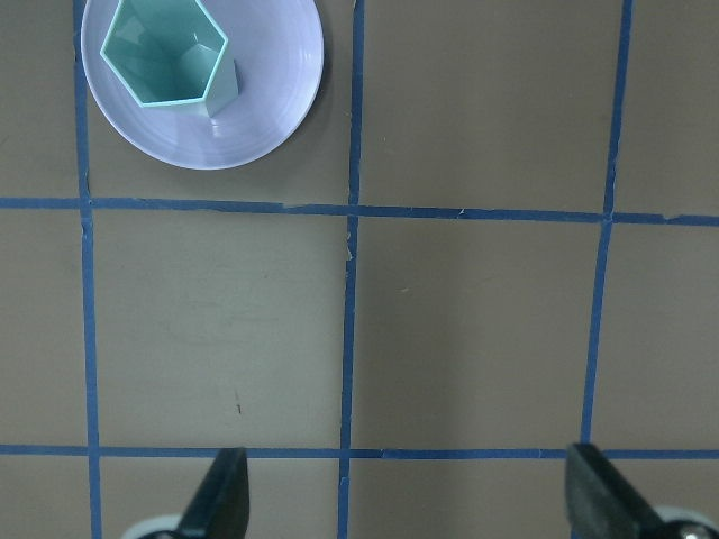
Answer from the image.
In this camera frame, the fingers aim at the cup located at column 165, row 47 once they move up.
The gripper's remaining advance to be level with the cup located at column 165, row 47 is 29 centimeters.
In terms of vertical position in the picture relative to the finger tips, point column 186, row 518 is further down.
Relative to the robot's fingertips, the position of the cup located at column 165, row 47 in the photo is higher.
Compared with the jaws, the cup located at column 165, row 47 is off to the left.
